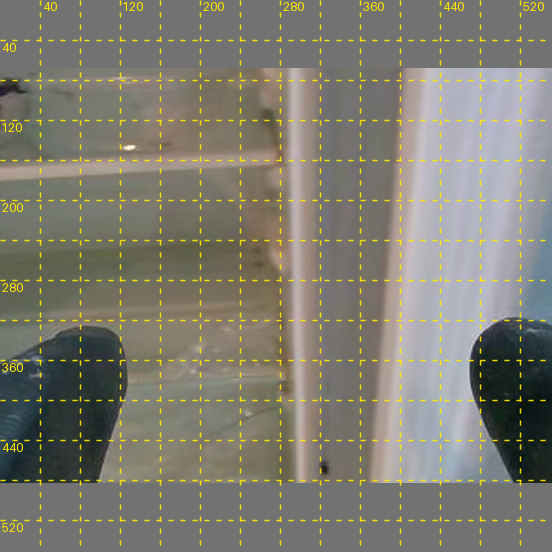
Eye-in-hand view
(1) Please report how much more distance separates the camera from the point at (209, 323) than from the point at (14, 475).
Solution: About 487 mm.
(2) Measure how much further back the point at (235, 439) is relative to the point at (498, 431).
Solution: About 413 mm.
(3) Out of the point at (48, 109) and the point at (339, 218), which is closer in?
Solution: The point at (339, 218).
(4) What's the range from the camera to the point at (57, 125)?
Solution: About 414 mm.
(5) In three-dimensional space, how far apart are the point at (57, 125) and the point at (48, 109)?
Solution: About 15 mm.
